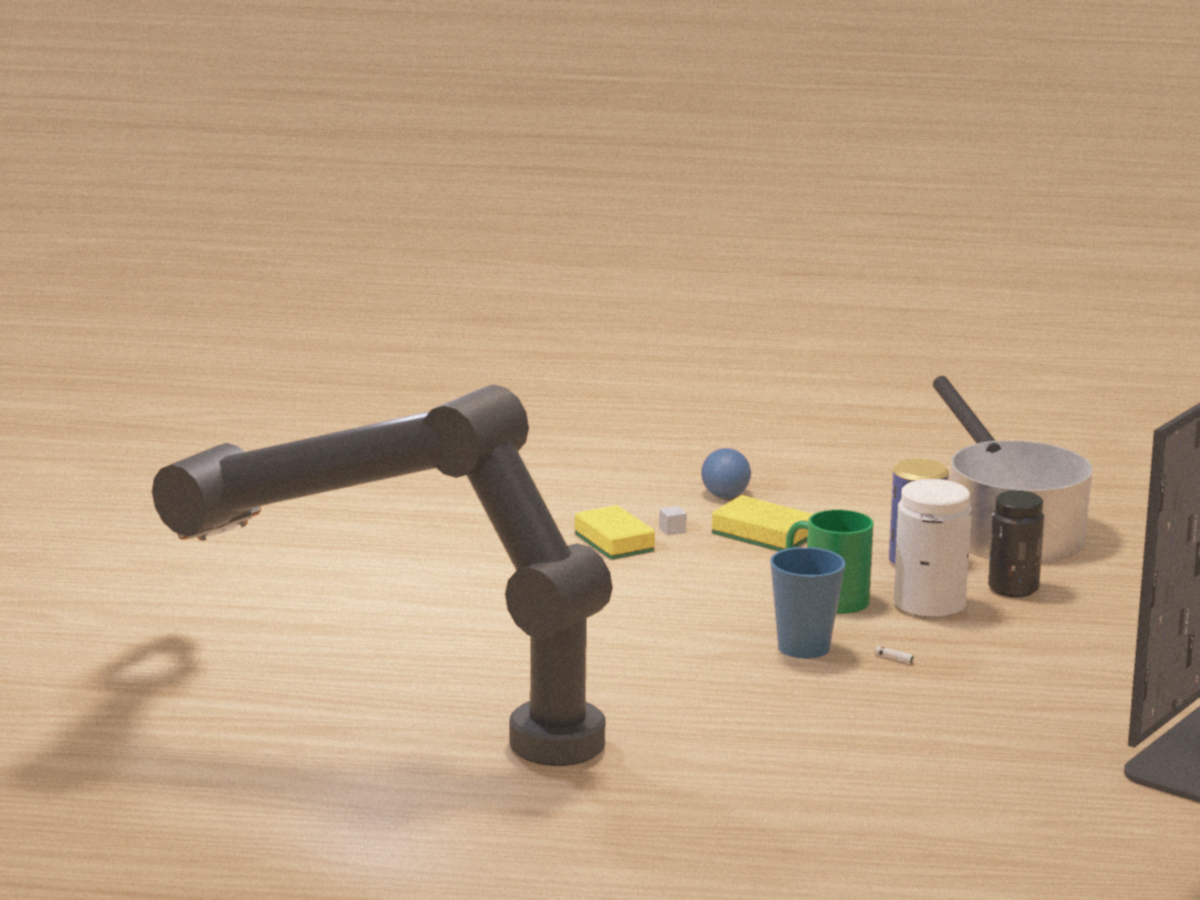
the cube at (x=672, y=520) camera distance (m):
3.75
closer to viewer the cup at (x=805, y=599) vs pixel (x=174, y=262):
cup at (x=805, y=599)
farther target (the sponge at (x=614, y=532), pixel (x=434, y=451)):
sponge at (x=614, y=532)
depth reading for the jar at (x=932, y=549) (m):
3.49
